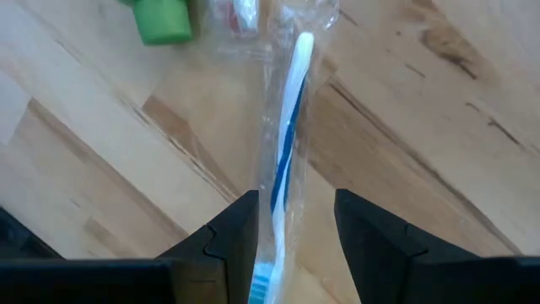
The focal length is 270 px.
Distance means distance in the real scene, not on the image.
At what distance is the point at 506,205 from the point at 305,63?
0.385 ft

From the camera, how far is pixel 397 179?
136 mm

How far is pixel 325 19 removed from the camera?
0.120 meters

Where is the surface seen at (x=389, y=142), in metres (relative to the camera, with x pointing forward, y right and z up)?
(0.132, 0.055, 0.005)

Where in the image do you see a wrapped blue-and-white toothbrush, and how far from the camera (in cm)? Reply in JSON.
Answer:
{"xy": [286, 165], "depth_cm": 13.7}

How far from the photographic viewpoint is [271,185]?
0.493 feet

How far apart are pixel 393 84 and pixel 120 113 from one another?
14.5cm

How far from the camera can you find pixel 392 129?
12.9cm

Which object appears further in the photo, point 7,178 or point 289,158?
point 7,178

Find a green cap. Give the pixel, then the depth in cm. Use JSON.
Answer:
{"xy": [159, 21], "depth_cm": 11.2}

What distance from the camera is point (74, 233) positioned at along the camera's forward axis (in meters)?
0.190

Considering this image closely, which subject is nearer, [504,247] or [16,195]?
[504,247]

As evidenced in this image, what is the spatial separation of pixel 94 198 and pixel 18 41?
3.87 inches

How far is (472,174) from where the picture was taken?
5.06 inches

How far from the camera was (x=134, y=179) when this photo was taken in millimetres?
167

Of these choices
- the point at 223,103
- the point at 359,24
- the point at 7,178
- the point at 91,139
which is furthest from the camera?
the point at 7,178

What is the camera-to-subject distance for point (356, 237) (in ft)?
0.275

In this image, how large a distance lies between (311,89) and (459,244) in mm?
110

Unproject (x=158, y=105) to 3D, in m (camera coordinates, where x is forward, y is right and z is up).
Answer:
(0.148, -0.064, 0.026)
